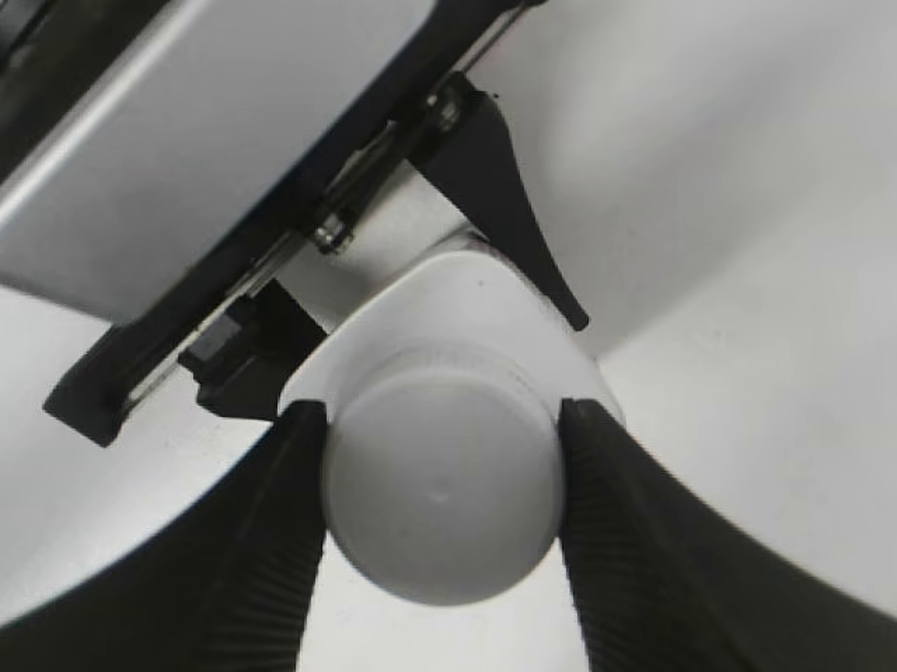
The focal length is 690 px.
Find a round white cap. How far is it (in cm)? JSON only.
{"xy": [440, 483], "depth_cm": 10.2}
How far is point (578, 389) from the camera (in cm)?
12.0
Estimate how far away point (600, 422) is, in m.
0.107
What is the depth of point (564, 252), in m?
0.214
